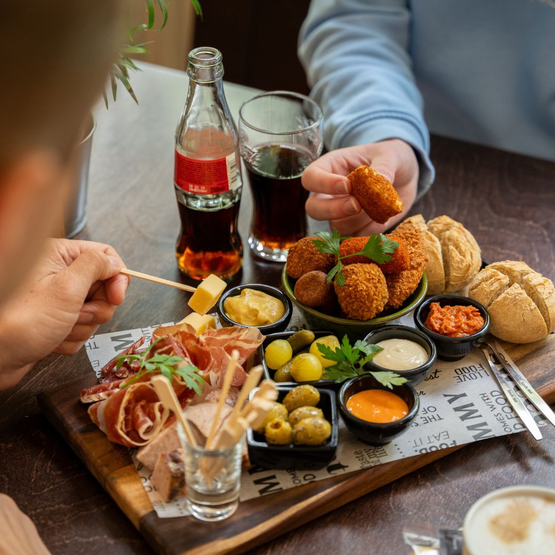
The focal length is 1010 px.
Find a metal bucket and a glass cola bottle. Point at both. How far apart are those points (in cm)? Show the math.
Metal bucket: pixel (79, 188), depth ≈ 88.9 cm
Glass cola bottle: pixel (207, 174), depth ≈ 82.5 cm
Offset across the image ≈ 11.6 cm
Depth offset = 88.9 - 82.5 = 6.4 cm
Straight-line distance = √(offset across the image² + depth offset²) = √(11.6² + 6.4²) = 13.2 cm
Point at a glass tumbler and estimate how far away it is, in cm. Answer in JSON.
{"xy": [279, 167], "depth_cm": 87.4}
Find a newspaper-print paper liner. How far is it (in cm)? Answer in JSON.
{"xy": [432, 428], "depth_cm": 73.8}
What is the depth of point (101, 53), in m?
0.43
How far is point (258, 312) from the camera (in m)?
0.80
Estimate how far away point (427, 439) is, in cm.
72.8
